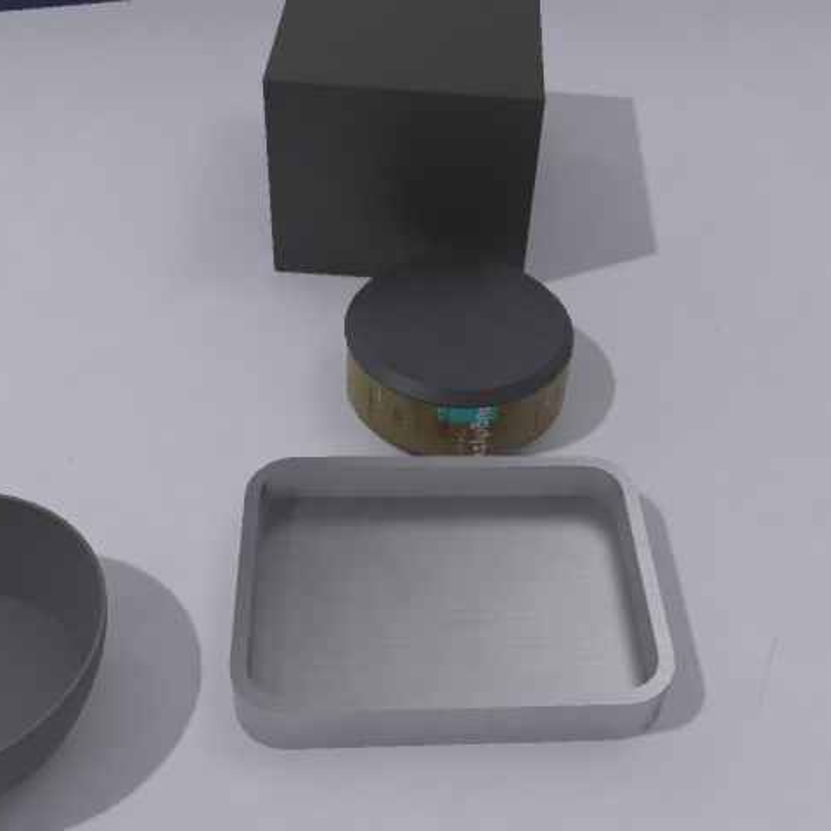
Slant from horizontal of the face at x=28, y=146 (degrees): 0
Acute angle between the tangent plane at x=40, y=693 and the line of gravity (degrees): 90
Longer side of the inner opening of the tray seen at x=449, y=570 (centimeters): 12.1
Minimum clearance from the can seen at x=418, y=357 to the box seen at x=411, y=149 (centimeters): 2.2
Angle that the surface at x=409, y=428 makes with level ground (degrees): 90
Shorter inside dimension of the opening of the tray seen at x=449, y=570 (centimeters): 8.8
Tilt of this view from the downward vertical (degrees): 45
